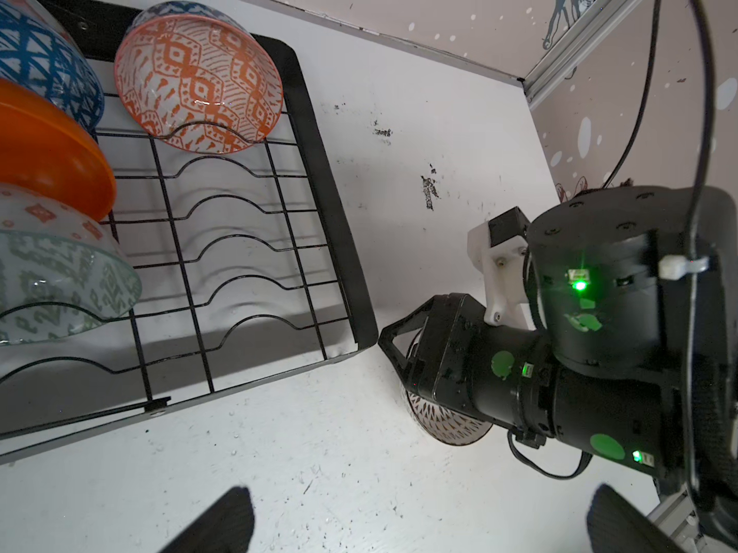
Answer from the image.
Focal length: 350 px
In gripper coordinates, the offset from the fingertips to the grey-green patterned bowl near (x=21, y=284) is 213 mm to the left, 11 mm up and 113 mm forward.
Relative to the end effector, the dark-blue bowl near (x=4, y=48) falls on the left.
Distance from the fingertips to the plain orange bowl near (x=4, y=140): 290 mm.
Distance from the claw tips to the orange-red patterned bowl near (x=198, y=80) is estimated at 374 mm.
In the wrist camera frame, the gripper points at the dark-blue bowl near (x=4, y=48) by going up.
